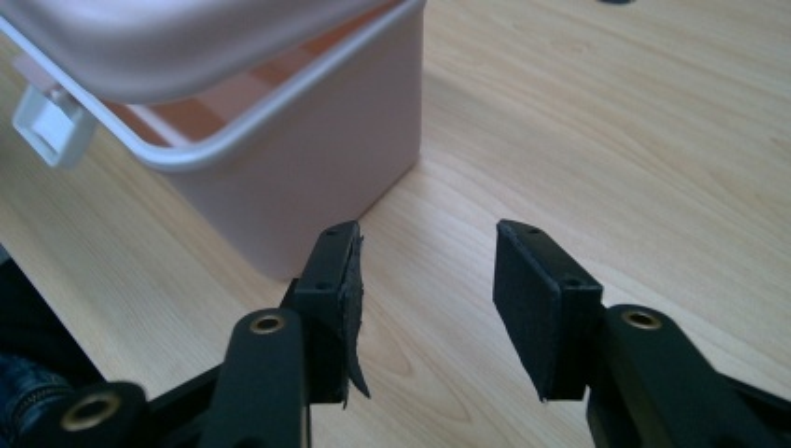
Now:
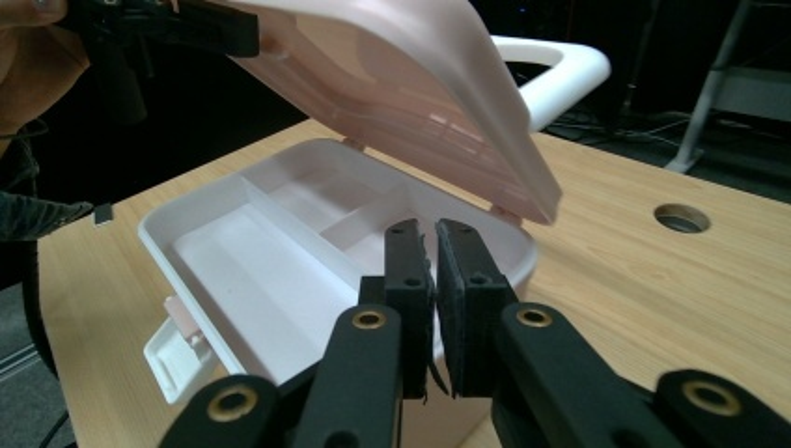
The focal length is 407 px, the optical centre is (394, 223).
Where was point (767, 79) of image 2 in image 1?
out of view
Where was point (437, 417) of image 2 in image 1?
[334, 164]
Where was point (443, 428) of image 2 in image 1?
[345, 180]
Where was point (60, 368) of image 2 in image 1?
out of view
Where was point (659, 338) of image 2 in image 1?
[566, 106]
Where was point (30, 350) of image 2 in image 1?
out of view
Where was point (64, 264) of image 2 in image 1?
out of view
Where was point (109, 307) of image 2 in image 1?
out of view
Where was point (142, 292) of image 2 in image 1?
hidden
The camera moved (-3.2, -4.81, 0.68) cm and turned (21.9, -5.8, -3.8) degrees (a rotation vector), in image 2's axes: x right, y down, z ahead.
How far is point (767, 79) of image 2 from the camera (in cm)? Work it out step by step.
Same point in image 1: out of view, so can't triangulate
Estimated depth ≈ 131.2 cm
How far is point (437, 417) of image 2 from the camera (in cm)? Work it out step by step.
Same point in image 1: (334, 164)
Lens distortion: small
With the camera's turn undone = (334, 164) rotated by (-21.9, 5.8, 3.8) degrees = (374, 319)
Parallax in y = 319 - 417 = -98 px
Pixels from centre = 319 - 223 = 96 px
Depth = (focal length * move down - pixels from centre * move ahead) / parallax = (407 * (-4.81) - 96 * 0.68) / (-98) = (-1957.67 - 65.28) / (-98) = -2022.95 / (-98) = 20.6 cm
